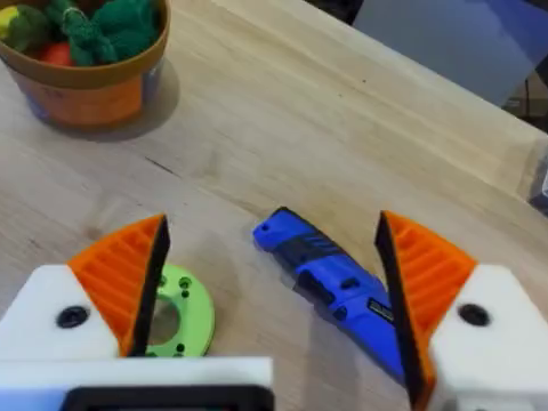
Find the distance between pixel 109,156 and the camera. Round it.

38 centimetres

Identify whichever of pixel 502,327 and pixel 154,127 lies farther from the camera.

pixel 154,127

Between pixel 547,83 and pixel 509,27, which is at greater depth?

pixel 547,83

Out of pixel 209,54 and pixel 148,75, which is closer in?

pixel 148,75

